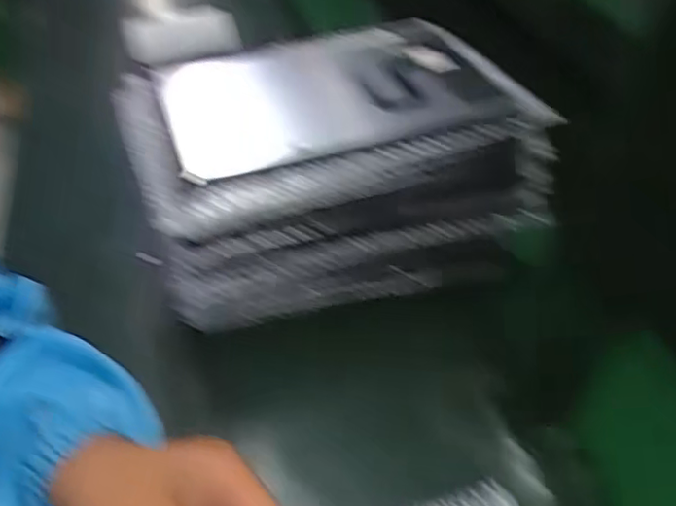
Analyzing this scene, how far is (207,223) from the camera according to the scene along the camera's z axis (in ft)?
1.265

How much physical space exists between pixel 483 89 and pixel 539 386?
0.223 metres

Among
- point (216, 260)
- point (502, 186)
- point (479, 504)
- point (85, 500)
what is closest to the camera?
point (85, 500)

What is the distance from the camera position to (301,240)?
43.6 centimetres

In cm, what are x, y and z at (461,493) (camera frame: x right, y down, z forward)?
(7.6, 14.9, 38.9)

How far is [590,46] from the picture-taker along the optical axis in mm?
1153

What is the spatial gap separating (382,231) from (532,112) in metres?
0.145

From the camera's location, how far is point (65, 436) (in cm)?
32.6

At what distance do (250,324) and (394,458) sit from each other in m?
0.165

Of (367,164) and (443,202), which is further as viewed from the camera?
(443,202)

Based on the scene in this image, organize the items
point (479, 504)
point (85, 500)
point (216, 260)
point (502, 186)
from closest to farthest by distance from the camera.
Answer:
point (85, 500)
point (479, 504)
point (216, 260)
point (502, 186)

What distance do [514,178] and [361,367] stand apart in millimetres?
190

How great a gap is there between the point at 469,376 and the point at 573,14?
833 mm

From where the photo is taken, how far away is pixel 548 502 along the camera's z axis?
1.298 feet

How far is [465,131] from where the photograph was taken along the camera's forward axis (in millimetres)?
438

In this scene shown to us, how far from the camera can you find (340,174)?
0.413 metres

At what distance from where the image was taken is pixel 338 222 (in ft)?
1.416

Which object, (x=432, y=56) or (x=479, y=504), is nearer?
(x=479, y=504)

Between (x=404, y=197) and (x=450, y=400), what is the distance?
163 millimetres

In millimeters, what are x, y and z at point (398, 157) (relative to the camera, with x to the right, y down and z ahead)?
(40, -64, 421)

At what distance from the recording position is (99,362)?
38.1cm

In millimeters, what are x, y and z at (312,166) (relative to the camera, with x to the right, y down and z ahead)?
(-16, -56, 409)

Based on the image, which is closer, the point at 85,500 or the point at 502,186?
the point at 85,500
